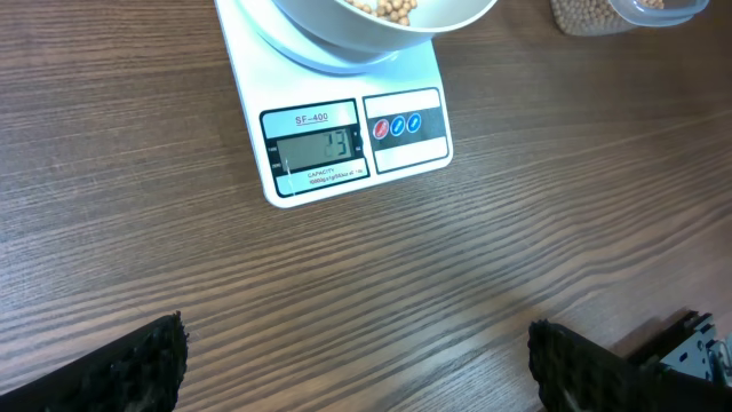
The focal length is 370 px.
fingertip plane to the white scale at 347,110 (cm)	18.5
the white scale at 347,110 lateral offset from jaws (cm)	left by 1.4
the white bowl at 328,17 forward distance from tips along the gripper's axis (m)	0.136
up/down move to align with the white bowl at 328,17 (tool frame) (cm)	up by 7.6
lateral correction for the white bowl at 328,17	left
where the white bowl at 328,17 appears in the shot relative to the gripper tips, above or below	above
